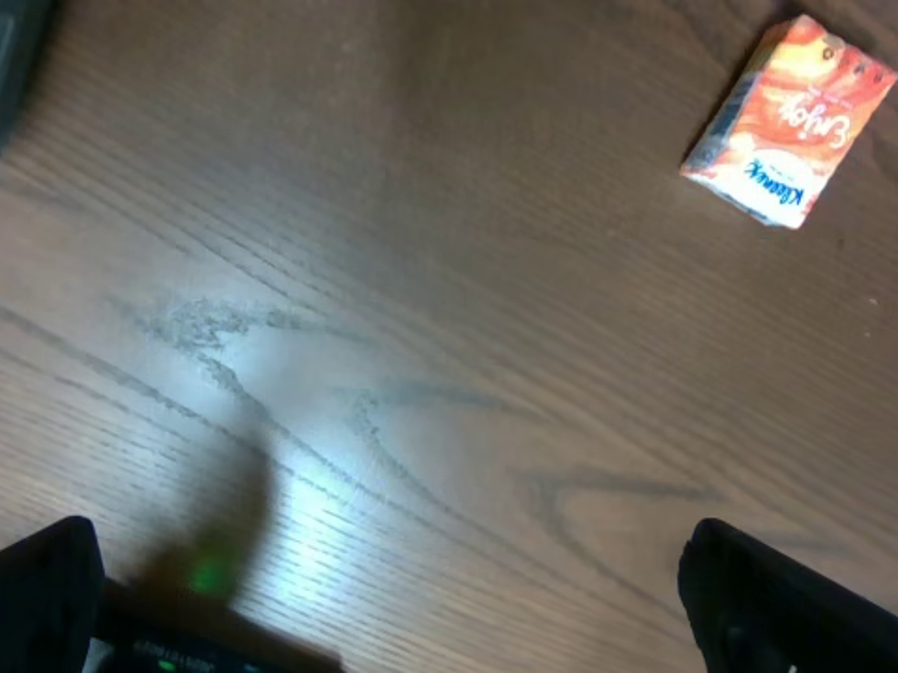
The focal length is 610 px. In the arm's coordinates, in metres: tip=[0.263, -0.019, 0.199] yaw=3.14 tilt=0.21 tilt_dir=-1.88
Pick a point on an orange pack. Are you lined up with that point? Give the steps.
Orange pack: at (811, 86)
Spot straight below the gripper: (360, 293)
Gap right in the image ≈ 0.188 m
Gap up in the image ≈ 0.094 m
Image right, in the arm's axes = (cos(yaw), sin(yaw)) = (cos(3.14), sin(3.14)) = (-1.000, 0.002)
Image up, in the arm's axes = (-sin(yaw), cos(yaw)) = (-0.002, -1.000)
Move = gap right × image right + gap up × image up = 0.188 × (-1.000, 0.002) + 0.094 × (-0.002, -1.000) = (-0.188, -0.094) m
Goal = tip + move = (0.263, -0.019) + (-0.188, -0.094) = (0.075, -0.113) m
Distance to move = √((-0.188)² + (-0.094)²) = 0.210 m
Lined up (within 0.02 m)? 0.210 ≥ 0.02, so no
